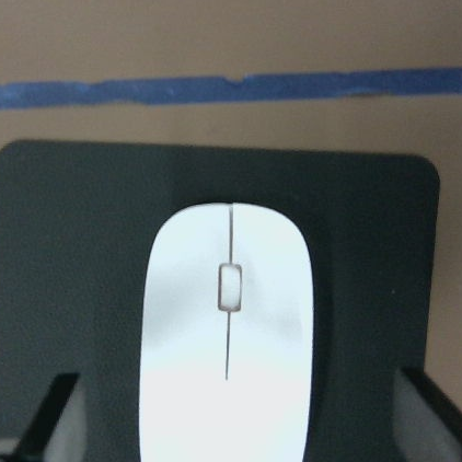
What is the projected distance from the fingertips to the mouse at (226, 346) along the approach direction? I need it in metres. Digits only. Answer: 0.009
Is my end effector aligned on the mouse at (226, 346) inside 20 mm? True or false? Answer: True.
